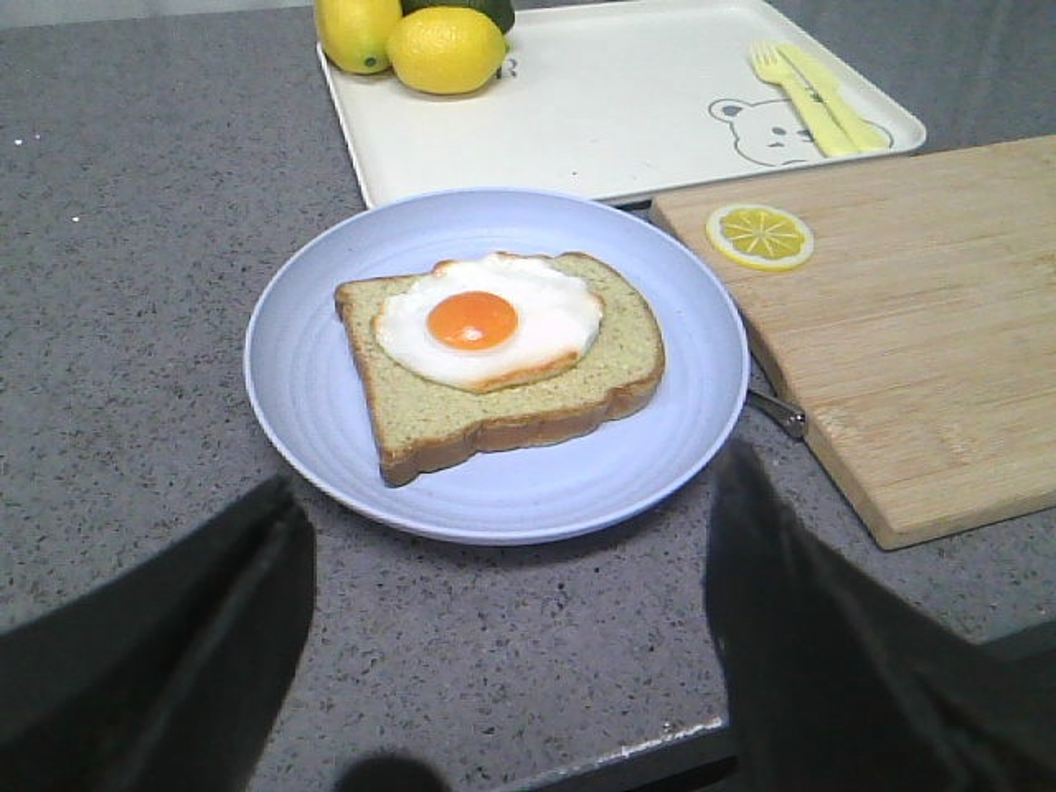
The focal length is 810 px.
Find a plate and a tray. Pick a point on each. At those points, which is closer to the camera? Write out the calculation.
Plate: at (525, 495), depth ≈ 33.2 cm
Tray: at (617, 103), depth ≈ 58.4 cm
Depths: 33.2 < 58.4
Closer: plate
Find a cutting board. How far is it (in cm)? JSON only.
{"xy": [911, 337], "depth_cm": 40.8}
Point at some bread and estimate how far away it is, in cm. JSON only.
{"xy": [426, 424], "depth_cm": 33.2}
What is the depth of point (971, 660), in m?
0.07
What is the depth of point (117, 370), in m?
0.38
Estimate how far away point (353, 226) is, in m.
0.41
